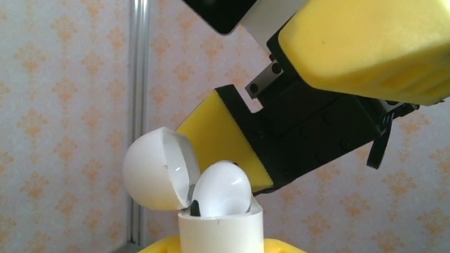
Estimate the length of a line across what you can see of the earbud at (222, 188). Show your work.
Physical size ≈ 1.4 cm
Opposite edges: (194, 188), (250, 188)
Apparent size = 250 − 194 = 56 px
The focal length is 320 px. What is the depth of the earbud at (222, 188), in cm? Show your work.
Depth = focal length × physical size ÷ apparent size = 320 × 1.4 ÷ 56 = 8.0 cm
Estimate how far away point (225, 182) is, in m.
0.078
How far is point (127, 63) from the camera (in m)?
0.798
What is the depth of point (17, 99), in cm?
56.5
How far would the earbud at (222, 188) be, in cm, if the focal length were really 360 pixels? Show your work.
Depth = focal length × physical size ÷ apparent size = 360 × 1.4 ÷ 56 = 9.0 cm
